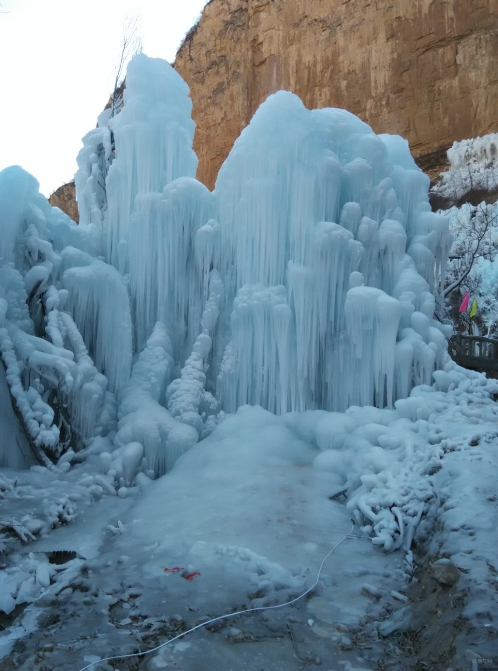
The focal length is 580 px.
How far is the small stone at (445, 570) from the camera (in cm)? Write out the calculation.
Edge pixels: (431, 572), (460, 572)
Real span ~ 14.9 cm
Span in the image = 460 - 431 = 29 px
Distance = focal length * real span / span in the image = 580 * 14.9 / 29 = 298.0 cm
